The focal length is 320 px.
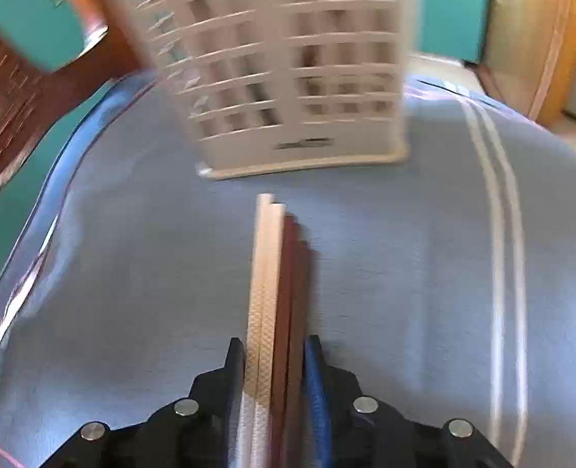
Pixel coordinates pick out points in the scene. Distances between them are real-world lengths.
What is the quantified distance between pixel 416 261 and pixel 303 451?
9.6 cm

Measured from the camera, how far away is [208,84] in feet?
0.47

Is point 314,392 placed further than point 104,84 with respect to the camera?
No

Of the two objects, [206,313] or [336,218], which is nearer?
[206,313]

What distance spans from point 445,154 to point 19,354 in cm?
29.3

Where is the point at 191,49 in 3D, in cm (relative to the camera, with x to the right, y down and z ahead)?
(-4.4, -8.9, 12.6)

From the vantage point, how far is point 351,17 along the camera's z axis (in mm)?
113

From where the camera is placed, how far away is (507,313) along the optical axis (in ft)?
0.37

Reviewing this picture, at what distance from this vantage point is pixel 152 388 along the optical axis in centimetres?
11.9

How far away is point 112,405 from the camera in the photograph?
11.4 cm

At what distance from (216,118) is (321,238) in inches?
3.39

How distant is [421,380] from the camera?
106 millimetres

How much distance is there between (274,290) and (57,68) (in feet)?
0.76

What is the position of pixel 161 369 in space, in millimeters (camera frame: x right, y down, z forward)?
(-57, 60, 124)

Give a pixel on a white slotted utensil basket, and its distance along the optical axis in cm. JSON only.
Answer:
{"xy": [281, 64], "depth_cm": 13.5}

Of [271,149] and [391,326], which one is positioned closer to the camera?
[391,326]

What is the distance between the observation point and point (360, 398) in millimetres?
76

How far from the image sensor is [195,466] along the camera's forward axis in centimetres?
5.8
